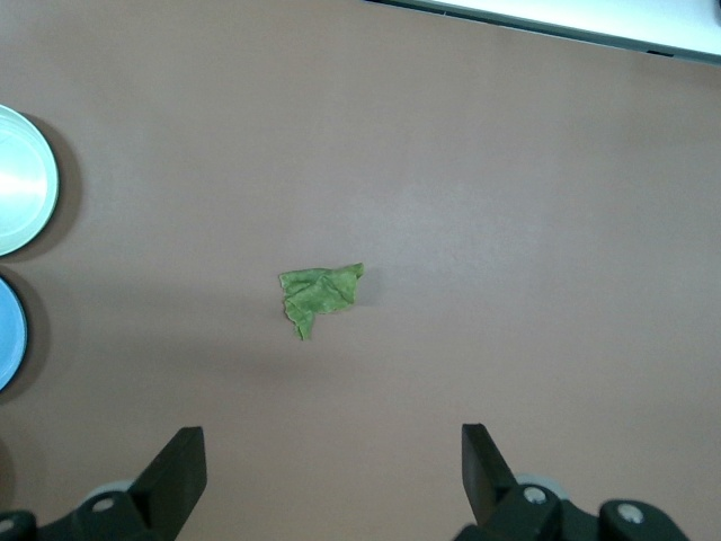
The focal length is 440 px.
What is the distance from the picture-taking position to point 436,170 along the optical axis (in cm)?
58.3

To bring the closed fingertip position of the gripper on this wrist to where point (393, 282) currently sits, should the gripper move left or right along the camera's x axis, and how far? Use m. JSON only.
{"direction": "right", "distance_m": 0.052}

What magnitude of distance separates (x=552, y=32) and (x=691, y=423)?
57.9 centimetres

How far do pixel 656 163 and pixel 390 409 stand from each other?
495 mm

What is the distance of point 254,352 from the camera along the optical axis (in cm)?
57.9

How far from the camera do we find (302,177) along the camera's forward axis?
57.8 centimetres

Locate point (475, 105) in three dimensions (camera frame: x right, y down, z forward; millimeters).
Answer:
(152, -224, 584)

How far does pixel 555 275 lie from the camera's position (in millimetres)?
591

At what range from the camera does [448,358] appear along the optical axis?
588 millimetres

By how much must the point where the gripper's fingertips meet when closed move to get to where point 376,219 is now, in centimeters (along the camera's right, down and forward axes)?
(2.9, -13.0, 41.8)

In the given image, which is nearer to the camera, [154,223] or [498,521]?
[498,521]

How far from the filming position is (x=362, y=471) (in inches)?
23.11

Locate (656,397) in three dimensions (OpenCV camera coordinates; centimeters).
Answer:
(40.6, 17.3, 59.9)

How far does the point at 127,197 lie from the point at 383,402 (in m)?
0.43

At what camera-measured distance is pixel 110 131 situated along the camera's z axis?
1.864 feet

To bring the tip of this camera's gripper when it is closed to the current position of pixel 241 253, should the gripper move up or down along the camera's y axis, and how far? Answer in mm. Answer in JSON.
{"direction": "up", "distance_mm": 85}

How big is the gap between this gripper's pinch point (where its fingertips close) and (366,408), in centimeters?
44.0

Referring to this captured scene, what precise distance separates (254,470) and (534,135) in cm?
58.9

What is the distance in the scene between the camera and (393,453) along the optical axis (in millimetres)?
588

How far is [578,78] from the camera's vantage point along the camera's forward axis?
588mm

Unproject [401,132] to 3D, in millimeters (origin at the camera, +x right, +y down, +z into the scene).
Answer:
(51, -187, 581)

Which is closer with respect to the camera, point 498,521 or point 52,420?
point 498,521

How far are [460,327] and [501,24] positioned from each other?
0.42 meters

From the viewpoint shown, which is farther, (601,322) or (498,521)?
(601,322)
